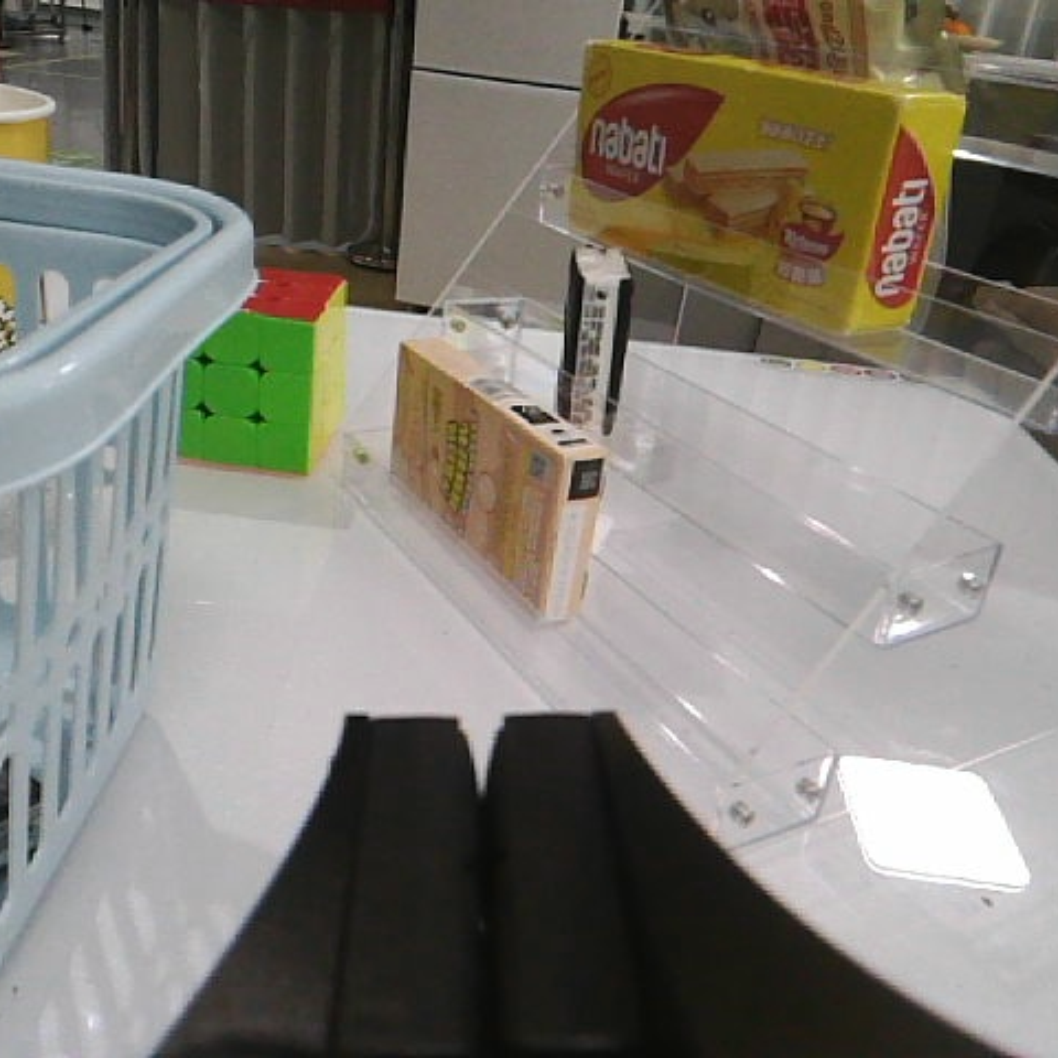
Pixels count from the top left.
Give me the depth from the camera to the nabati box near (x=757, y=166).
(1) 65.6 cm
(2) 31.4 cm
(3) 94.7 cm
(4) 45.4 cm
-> (4)
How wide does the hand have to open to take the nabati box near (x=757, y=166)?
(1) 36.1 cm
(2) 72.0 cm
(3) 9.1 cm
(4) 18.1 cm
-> (3)
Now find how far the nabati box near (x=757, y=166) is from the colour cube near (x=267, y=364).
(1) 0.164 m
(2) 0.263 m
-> (2)
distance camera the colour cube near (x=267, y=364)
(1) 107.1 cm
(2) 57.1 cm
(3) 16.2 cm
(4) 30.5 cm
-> (2)
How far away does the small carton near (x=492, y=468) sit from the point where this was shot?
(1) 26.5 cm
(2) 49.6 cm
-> (2)
